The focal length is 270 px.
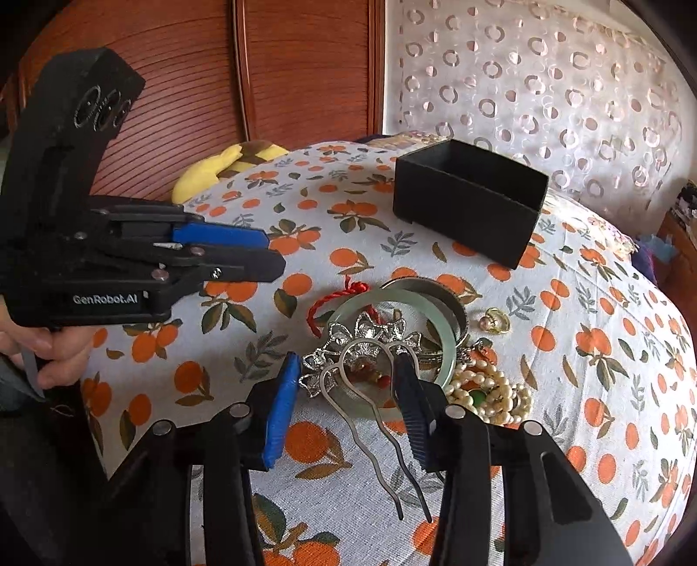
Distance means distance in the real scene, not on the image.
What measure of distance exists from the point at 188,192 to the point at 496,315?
0.53m

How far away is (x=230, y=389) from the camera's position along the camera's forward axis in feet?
0.43

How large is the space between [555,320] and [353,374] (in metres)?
0.15

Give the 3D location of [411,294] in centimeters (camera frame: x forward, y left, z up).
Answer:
(14.2, -3.4, -0.1)

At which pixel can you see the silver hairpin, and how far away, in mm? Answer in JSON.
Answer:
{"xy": [362, 348], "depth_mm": 122}

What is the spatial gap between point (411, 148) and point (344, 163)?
900mm

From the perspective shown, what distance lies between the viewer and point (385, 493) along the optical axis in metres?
0.10

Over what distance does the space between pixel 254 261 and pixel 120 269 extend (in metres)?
0.07

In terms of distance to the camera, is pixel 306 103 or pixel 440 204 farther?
pixel 306 103

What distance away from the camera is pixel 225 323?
0.531 ft

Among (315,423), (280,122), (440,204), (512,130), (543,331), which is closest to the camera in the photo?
(315,423)

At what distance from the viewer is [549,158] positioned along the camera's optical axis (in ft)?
4.34

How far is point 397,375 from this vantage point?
104mm

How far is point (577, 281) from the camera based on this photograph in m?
0.18

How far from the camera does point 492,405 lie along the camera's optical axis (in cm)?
10.8

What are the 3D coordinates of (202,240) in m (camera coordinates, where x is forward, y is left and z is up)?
(0.138, 0.084, 0.031)

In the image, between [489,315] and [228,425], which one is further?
[489,315]

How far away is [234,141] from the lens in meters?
0.75

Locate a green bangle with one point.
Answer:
(440, 322)
